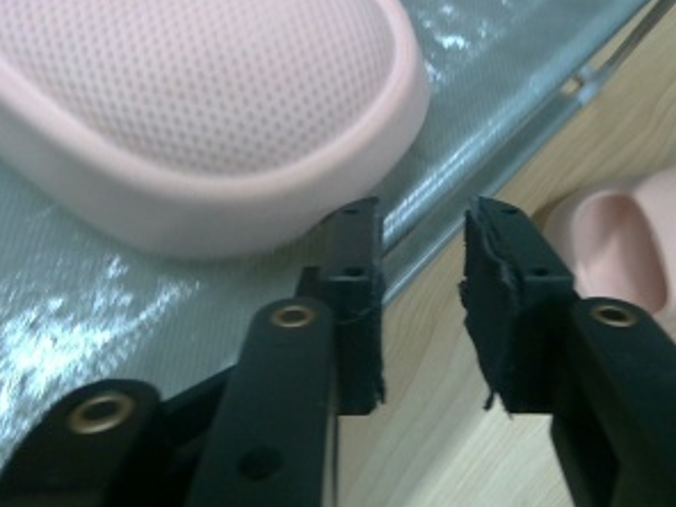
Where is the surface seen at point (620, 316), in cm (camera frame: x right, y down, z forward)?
(4.5, 1.0, 7.4)

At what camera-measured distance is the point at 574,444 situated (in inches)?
2.88

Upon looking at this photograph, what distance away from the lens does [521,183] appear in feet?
1.11

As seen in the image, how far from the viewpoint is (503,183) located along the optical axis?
0.33m

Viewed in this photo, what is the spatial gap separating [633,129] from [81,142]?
386 millimetres

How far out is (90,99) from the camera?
0.354 feet

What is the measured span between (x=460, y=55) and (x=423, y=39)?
0.01 meters

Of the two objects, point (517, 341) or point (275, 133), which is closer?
point (517, 341)

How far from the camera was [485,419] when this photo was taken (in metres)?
0.28

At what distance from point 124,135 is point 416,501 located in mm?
242

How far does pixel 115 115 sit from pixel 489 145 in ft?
0.28

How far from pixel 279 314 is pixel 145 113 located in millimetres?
57

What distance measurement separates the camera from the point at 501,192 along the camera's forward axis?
33.4cm

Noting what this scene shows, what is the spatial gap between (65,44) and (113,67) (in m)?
0.01

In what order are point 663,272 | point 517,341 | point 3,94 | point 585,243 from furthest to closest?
point 585,243 → point 663,272 → point 3,94 → point 517,341

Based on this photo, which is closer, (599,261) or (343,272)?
(343,272)

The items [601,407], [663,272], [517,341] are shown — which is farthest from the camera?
[663,272]

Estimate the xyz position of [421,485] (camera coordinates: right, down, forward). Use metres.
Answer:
(0.046, 0.128, 0.270)

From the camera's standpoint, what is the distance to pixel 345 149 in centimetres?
10.9

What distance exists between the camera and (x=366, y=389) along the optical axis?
0.09 m

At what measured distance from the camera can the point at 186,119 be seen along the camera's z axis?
0.11 m

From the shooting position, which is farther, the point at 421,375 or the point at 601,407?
the point at 421,375

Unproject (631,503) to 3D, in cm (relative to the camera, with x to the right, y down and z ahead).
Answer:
(3.4, 2.9, 5.3)
